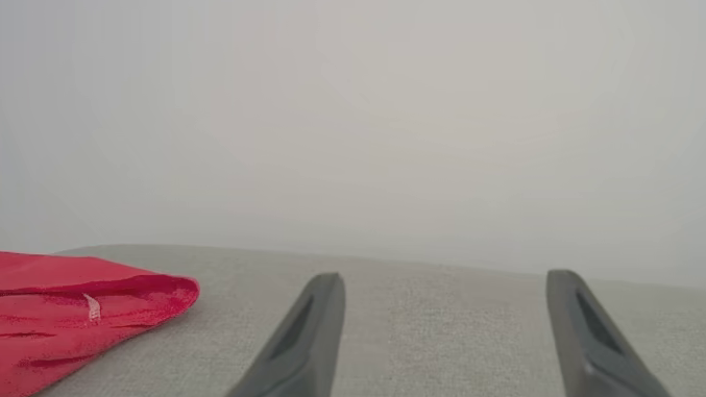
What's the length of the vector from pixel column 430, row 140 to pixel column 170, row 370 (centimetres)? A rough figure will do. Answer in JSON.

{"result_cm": 40}

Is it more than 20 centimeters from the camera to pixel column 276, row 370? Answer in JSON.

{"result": false}

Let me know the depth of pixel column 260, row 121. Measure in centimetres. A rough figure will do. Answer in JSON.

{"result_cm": 66}

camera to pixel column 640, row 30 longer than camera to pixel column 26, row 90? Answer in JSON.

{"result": false}

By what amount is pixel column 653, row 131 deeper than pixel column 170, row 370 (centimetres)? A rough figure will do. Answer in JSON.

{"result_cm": 25}

